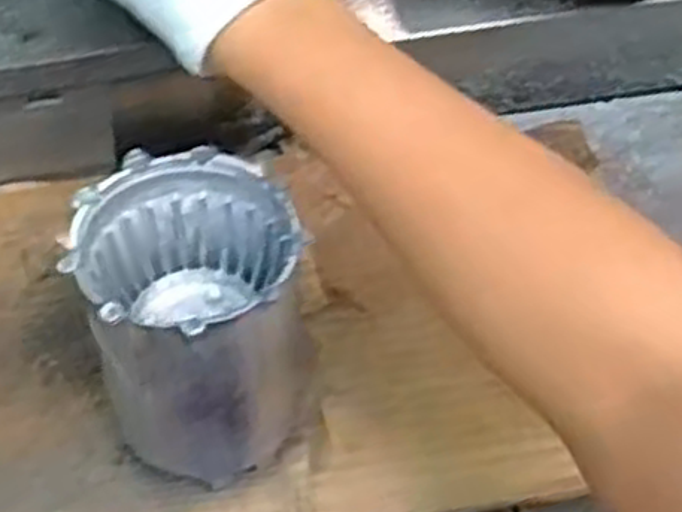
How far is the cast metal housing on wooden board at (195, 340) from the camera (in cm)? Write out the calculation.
Opposite edges: (195, 148), (195, 484)
Actual span ≈ 15.0 cm
Span in pixels = 484 − 148 = 336 px
Focal length ≈ 1030 px
Distance from the camera = focal length × actual span ÷ span in pixels = 1030 × 15.0 ÷ 336 = 46.0 cm
